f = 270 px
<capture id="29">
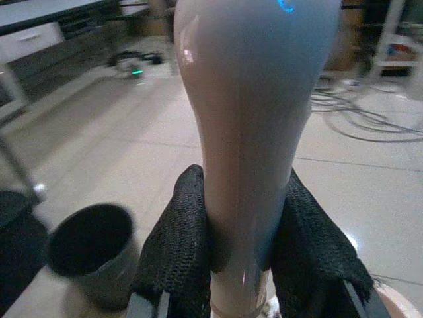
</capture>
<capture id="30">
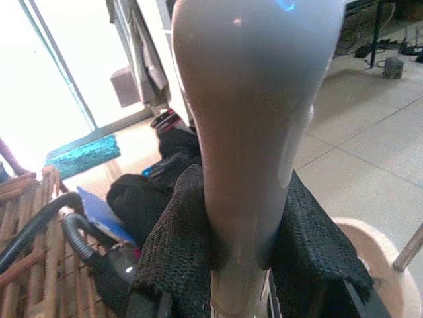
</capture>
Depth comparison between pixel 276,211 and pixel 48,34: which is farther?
Pixel 48,34
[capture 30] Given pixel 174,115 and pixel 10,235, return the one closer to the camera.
Pixel 10,235
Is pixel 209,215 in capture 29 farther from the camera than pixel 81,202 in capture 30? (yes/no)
No
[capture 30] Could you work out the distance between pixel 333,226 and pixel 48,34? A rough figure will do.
187 cm
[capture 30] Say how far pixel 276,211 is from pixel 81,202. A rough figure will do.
81 cm
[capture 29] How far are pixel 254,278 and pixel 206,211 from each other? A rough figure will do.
3 cm
